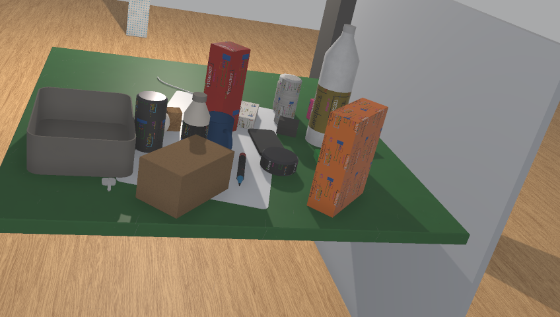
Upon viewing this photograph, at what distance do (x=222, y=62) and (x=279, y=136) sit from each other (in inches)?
10.23

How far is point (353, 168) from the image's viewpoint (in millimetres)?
1095

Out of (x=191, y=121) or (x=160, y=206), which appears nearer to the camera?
(x=160, y=206)

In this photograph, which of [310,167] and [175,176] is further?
[310,167]

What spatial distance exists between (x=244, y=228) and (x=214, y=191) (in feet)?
0.362

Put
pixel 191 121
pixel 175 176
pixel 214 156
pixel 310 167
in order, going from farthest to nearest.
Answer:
pixel 310 167 > pixel 191 121 > pixel 214 156 > pixel 175 176

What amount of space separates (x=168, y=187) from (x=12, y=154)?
1.156 ft

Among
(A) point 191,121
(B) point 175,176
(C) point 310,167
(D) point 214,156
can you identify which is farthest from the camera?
(C) point 310,167

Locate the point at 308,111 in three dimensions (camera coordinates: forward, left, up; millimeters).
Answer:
(1586, -82, 135)

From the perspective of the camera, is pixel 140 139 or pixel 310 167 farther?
pixel 310 167

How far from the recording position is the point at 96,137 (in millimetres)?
1208

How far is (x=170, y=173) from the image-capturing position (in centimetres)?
95.8

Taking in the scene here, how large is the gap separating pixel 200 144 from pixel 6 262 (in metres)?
0.980

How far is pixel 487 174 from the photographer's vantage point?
1.189m

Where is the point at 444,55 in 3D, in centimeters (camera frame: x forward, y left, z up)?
(137.2, -41.4, 26.0)

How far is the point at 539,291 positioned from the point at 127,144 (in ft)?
5.831

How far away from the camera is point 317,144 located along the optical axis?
4.637 ft

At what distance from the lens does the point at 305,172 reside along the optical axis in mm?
1264

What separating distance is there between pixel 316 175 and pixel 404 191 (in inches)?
11.35

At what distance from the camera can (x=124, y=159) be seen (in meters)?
1.062

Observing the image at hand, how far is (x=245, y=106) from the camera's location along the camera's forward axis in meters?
1.490

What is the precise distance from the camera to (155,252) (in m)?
1.874

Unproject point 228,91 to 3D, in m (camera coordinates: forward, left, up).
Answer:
(1.309, 0.124, 0.161)
